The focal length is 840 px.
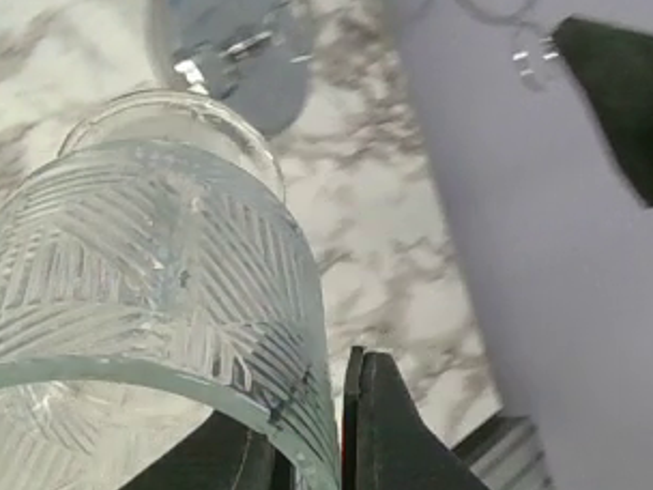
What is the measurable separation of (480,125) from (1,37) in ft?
1.495

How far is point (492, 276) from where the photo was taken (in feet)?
2.796

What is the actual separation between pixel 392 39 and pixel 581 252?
0.276 meters

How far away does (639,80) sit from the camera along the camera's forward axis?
1.039 feet

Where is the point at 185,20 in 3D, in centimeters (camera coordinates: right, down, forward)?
(-10.1, -16.1, 61.3)

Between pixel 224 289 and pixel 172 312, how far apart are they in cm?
1.2

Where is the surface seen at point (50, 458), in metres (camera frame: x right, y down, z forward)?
(-0.050, 0.039, 0.153)

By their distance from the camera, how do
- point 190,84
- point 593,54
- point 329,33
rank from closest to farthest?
point 593,54
point 190,84
point 329,33

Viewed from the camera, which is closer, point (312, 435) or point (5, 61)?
point (312, 435)

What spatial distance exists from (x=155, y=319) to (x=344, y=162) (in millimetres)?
640

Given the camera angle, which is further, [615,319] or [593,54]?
[615,319]

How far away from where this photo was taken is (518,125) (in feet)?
2.606

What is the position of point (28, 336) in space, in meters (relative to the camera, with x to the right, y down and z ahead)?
(-0.036, 0.011, 0.104)

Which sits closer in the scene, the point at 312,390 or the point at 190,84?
the point at 312,390

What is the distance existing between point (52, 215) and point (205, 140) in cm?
7.0

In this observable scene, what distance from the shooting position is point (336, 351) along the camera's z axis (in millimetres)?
691

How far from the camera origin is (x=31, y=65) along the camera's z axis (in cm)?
53.6

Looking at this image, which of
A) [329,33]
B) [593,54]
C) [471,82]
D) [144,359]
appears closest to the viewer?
[144,359]

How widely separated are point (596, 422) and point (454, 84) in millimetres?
363

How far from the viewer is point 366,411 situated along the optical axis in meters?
0.107

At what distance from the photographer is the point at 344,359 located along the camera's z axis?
0.693m

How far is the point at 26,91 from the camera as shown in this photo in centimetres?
53.1

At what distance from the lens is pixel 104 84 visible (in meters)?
0.574
